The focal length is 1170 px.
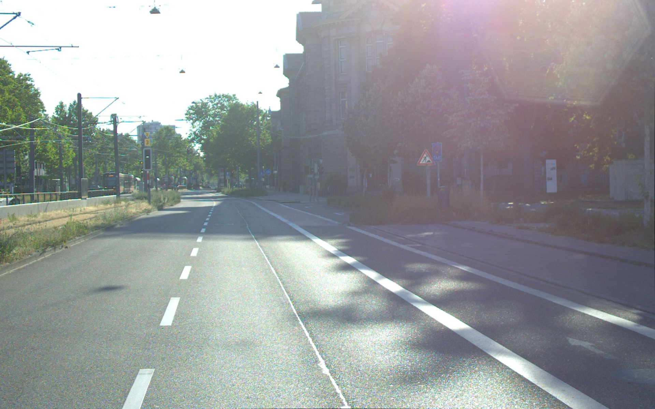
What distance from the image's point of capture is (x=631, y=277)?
58.7 ft

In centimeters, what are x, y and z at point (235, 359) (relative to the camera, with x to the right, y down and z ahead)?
(-77, 136, 1003)

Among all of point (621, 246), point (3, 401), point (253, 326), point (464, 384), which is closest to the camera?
point (3, 401)

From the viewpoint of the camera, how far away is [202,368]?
9.69 metres

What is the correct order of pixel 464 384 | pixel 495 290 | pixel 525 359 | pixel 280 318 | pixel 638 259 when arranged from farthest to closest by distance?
1. pixel 638 259
2. pixel 495 290
3. pixel 280 318
4. pixel 525 359
5. pixel 464 384

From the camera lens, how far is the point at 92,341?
1124cm

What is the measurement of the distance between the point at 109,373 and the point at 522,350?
3808 millimetres

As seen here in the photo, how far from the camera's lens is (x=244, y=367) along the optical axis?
959 centimetres

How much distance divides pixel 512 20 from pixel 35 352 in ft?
158

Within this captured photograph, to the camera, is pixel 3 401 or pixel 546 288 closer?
pixel 3 401

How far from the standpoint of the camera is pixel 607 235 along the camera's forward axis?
1013 inches

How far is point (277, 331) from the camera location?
1193 centimetres

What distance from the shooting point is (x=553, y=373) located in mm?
9479

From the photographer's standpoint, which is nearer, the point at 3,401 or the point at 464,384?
the point at 3,401

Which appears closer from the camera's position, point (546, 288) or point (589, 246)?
point (546, 288)

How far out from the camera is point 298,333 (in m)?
11.8

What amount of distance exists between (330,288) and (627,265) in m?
5.97

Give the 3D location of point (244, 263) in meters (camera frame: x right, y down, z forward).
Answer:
(-1.48, 1.15, 21.27)

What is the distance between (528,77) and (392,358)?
57832mm

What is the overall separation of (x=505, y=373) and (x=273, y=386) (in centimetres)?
199

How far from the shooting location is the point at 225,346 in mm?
10974

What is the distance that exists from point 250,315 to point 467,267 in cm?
797

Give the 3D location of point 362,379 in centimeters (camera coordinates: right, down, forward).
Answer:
(29, 139, 915)
